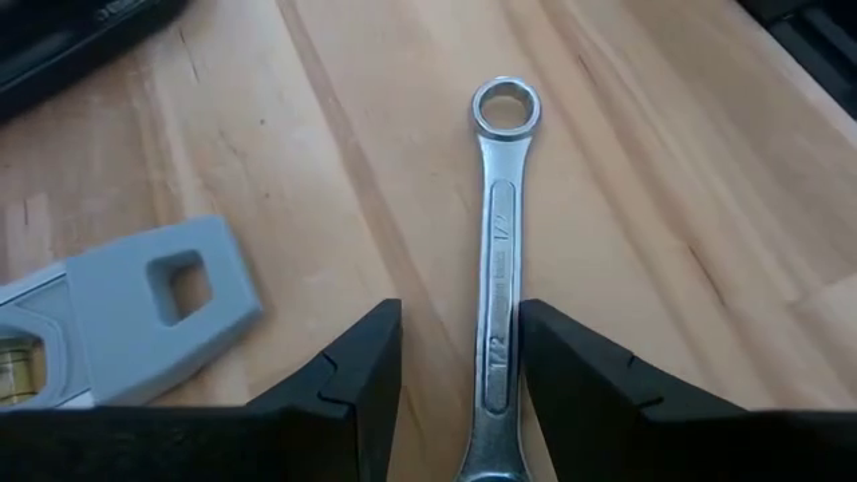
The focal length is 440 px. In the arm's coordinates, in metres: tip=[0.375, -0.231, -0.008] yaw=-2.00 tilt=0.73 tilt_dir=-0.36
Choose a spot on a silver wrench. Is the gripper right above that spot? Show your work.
Silver wrench: pixel (498, 241)
Going straight down, the gripper lands at: (472, 320)
Offset right in the picture ≈ 0.007 m
Offset up in the picture ≈ 0.018 m
Picture right, in the arm's axes = (cos(yaw), sin(yaw)) = (cos(-2.00), sin(-2.00)) = (-0.416, -0.909)
Picture up, in the arm's axes = (-sin(yaw), cos(yaw)) = (0.909, -0.416)
Move = offset right × picture right + offset up × picture up = 0.007 × (-0.416, -0.909) + 0.018 × (0.909, -0.416) = (0.013, -0.014) m
Target = tip + move = (0.375, -0.231) + (0.013, -0.014) = (0.388, -0.245) m
Length of the move = √(0.013² + (-0.014)²) = 0.019 m
Lined up (within 0.02 m)? 0.019 < 0.02, so yes
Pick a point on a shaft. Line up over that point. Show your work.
Shaft: pixel (502, 362)
Going straight down, the gripper lands at: (472, 320)
Offset right in the picture ≈ 0.006 m
Offset up in the picture ≈ -0.011 m
Picture right, in the arm's axes = (cos(yaw), sin(yaw)) = (cos(-2.00), sin(-2.00)) = (-0.416, -0.909)
Picture up, in the arm's axes = (-sin(yaw), cos(yaw)) = (0.909, -0.416)
Move = offset right × picture right + offset up × picture up = 0.006 × (-0.416, -0.909) + (-0.011) × (0.909, -0.416) = (-0.012, -0.001) m
Target = tip + move = (0.375, -0.231) + (-0.012, -0.001) = (0.363, -0.232) m
Length of the move = √((-0.012)² + (-0.001)²) = 0.012 m
Already lined up (within 0.02 m)? 0.012 < 0.02, so yes
